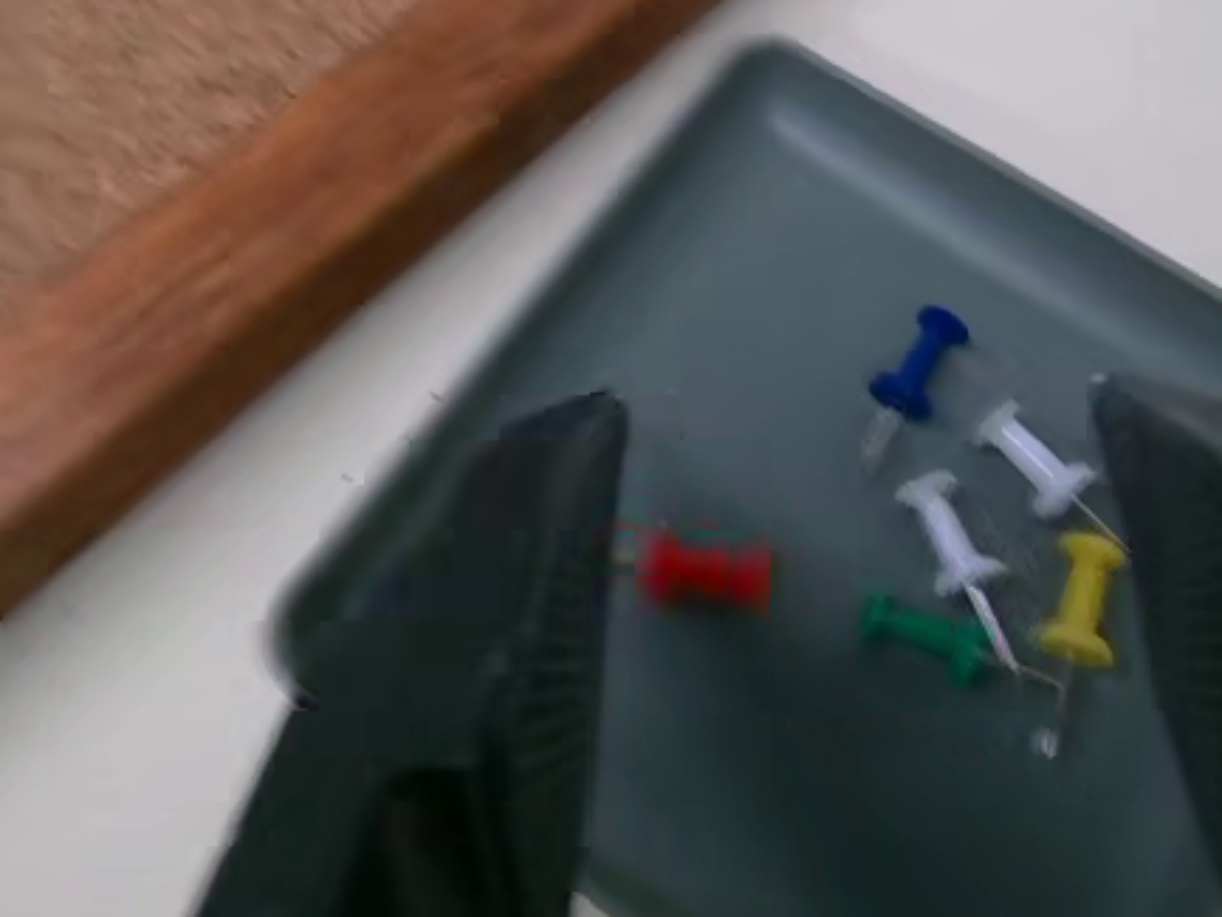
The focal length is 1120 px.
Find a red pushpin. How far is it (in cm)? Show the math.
Pixel: (701, 571)
Endpoints: (639, 564), (770, 584)
Size in pixels = sqrt((770 - 639)^2 + (584 - 564)^2) = 133 px
True size ≈ 1.5 cm
Depth = focal length * true size / size in pixels = 1120 * 1.5 / 133 = 12.6 cm
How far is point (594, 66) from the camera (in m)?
0.139
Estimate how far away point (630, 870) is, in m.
0.110
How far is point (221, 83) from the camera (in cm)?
12.8
